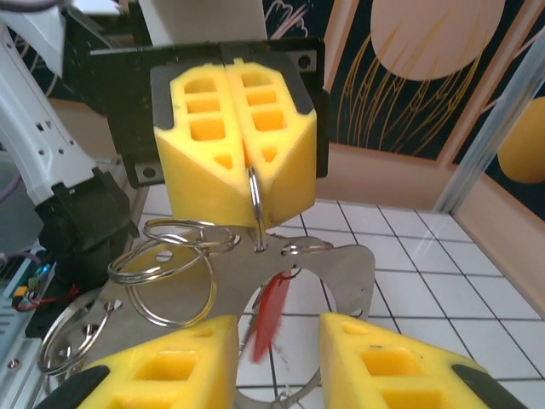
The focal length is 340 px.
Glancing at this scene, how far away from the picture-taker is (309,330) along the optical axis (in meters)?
0.461

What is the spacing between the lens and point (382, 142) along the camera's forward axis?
29.60 inches

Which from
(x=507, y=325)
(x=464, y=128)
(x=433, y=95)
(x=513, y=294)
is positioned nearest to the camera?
(x=507, y=325)

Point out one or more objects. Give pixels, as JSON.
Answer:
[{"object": "keyring", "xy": [254, 200]}, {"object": "flat metal plate", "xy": [341, 264]}, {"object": "blurred red tag", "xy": [271, 315]}]

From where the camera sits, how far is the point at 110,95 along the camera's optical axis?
0.446 feet

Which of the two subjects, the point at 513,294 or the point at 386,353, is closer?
the point at 386,353

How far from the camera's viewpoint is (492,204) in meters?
0.762

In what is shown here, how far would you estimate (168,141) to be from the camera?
0.095 metres

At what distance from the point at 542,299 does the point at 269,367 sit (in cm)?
55.8

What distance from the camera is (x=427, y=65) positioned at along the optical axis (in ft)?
2.176

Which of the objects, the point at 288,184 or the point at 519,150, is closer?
the point at 288,184

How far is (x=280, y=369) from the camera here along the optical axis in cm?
40.6

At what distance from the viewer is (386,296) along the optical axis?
54.7cm

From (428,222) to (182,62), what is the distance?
2.473 feet

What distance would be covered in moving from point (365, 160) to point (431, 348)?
73.7 cm

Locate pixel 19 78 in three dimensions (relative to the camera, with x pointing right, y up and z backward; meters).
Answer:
(-0.253, 0.129, -0.333)

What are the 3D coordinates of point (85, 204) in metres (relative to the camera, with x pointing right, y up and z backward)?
(-0.201, 0.003, -0.360)
